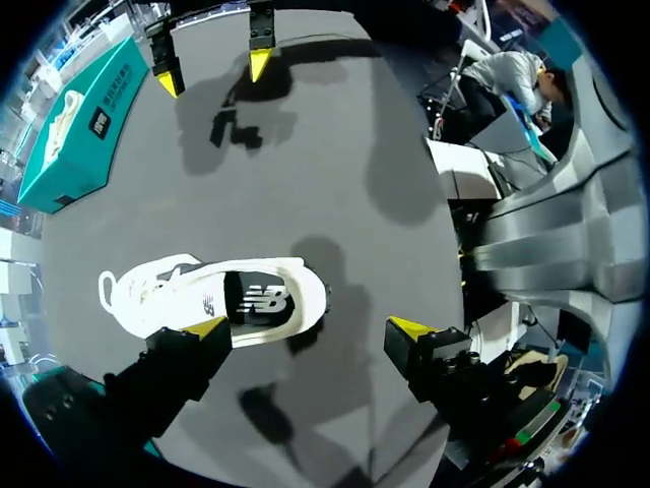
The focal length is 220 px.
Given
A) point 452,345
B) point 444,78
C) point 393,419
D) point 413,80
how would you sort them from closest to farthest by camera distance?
point 452,345
point 393,419
point 444,78
point 413,80

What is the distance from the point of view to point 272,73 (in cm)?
31.6

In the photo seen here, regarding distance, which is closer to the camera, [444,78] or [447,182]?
[447,182]

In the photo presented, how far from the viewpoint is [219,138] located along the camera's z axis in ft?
0.933

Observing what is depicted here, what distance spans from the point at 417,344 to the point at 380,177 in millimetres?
279

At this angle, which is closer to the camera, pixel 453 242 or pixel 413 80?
pixel 453 242

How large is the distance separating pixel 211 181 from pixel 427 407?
513 millimetres

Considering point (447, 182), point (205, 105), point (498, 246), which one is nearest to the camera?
point (205, 105)

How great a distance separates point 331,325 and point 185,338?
8.96 inches

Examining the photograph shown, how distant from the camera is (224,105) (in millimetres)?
294

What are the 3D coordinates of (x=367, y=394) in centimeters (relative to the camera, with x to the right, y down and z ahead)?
(7.3, 22.5, 25.6)

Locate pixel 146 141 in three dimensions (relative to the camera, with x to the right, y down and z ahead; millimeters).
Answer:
(-313, -186, 267)

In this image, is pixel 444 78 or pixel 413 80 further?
pixel 413 80

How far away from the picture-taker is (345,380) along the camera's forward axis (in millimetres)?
257

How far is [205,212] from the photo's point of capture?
0.874ft

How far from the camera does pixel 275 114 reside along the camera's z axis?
30.2 cm

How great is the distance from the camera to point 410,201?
307mm

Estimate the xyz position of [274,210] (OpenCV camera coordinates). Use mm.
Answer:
(-57, -43, 279)

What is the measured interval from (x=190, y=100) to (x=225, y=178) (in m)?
0.213

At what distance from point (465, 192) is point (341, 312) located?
61.7cm

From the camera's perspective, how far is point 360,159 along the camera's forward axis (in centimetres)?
30.6

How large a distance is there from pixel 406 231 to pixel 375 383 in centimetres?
23.2

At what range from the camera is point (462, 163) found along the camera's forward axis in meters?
0.600
